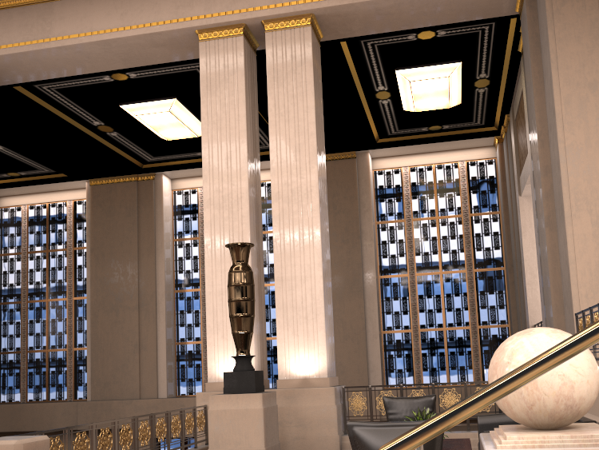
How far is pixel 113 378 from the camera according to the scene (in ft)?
56.8

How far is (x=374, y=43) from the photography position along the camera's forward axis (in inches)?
469

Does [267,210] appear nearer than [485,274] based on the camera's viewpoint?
No

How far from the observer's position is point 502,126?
51.4ft

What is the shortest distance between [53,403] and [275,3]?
38.3 feet

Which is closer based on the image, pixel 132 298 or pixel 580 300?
pixel 580 300

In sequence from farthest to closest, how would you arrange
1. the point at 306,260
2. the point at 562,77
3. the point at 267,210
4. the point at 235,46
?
the point at 267,210, the point at 235,46, the point at 306,260, the point at 562,77

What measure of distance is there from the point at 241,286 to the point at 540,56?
16.8ft

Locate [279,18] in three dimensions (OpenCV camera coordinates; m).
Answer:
(-0.28, -3.01, 10.64)

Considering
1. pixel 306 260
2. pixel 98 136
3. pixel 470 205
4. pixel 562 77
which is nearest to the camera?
pixel 562 77

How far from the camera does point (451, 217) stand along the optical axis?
16890 millimetres

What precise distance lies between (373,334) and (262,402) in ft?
27.7

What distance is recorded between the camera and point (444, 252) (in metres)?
16.8

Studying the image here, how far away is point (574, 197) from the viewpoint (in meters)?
8.57

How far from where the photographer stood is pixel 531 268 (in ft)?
45.2

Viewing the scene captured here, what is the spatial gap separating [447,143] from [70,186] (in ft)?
32.5

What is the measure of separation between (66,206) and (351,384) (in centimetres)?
914

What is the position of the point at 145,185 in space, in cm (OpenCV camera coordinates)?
(-392, -98, 1815)

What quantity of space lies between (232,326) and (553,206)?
14.7ft

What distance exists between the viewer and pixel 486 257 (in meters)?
16.5

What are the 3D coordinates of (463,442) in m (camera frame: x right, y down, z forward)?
(1.58, 2.09, 6.59)

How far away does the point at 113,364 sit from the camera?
17387mm

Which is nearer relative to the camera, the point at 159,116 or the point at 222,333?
the point at 222,333
